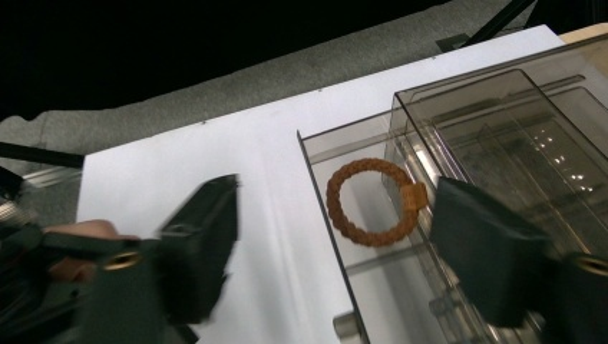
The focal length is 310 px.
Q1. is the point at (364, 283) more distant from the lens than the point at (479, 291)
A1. yep

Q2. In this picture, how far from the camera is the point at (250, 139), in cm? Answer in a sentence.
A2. I'd say 30.6 cm.

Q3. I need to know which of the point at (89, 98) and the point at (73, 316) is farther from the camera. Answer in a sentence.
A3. That would be the point at (89, 98).

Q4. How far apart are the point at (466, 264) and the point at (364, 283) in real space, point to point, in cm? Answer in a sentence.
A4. It's about 16.1 cm.

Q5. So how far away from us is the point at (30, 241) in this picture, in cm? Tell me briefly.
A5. About 14.1 cm.

